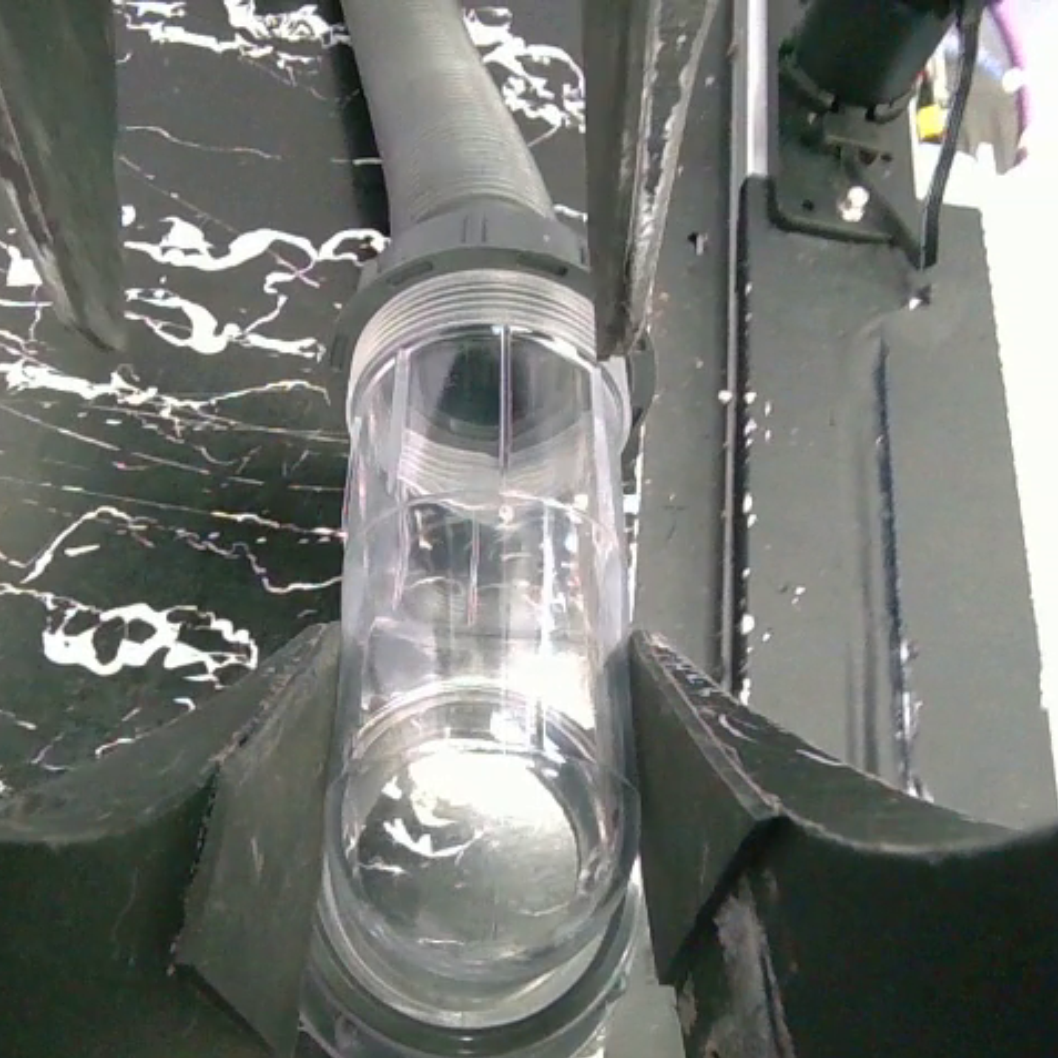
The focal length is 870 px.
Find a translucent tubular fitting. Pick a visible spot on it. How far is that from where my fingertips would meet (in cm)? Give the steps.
Where the fingertips would meet: at (482, 653), depth: about 14.9 cm
Translucent tubular fitting: at (482, 804), depth: about 11.3 cm
Ahead = object depth - fingertip depth = 11.3 - 14.9 = -3.6 cm
Right of the fingertips: about 0.0 cm
Down from the fingertips: about 1.5 cm
Distance = sqrt(ahead^2 + right^2 + down^2) = sqrt((-3.6)^2 + 0.0^2 + 1.5^2) = 3.9 cm
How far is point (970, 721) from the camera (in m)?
0.318
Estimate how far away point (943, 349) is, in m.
0.381
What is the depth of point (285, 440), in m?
0.331
